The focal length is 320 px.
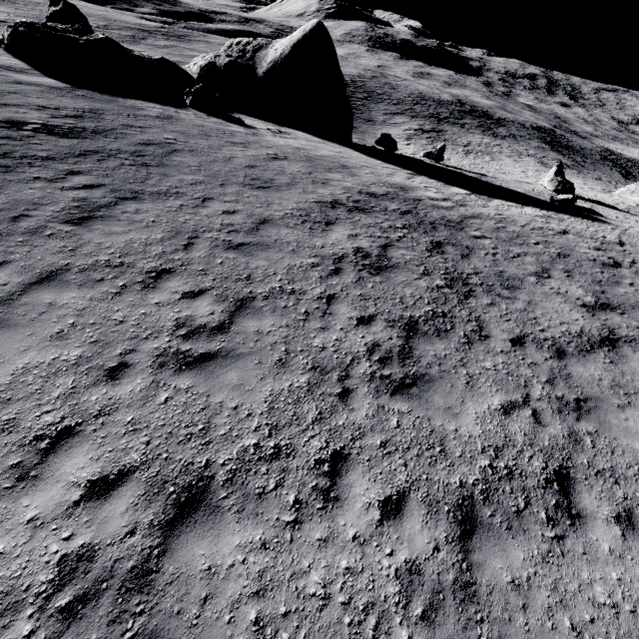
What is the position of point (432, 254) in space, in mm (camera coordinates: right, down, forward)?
(3902, -2252, 11000)

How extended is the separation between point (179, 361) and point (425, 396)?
4888mm

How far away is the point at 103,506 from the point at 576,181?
55.2 m

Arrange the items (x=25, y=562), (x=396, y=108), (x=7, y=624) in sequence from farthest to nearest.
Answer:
1. (x=396, y=108)
2. (x=25, y=562)
3. (x=7, y=624)

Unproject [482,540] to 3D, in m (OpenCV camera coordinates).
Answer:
(2.43, 3.29, 4.75)

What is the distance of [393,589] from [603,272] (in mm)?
14345

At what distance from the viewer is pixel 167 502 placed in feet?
14.3

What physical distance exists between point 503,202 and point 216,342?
1825cm

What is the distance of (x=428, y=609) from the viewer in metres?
4.04

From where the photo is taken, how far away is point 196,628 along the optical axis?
3.54m

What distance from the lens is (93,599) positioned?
140 inches

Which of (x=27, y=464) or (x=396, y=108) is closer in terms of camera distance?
(x=27, y=464)

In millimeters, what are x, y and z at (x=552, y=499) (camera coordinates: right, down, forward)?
(3956, 3058, 5422)

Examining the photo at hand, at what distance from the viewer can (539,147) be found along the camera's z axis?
58.8 meters

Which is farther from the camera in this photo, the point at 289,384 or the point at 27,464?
the point at 289,384

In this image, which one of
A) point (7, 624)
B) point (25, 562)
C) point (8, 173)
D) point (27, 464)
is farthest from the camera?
point (8, 173)

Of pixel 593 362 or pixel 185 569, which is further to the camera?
pixel 593 362

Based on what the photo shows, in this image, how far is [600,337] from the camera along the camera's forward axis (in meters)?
9.23

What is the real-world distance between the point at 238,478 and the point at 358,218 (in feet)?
32.4

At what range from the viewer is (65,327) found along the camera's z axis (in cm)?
605

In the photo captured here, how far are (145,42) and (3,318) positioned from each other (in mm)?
65694

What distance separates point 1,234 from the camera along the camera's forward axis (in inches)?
296

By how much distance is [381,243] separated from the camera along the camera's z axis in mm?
10859
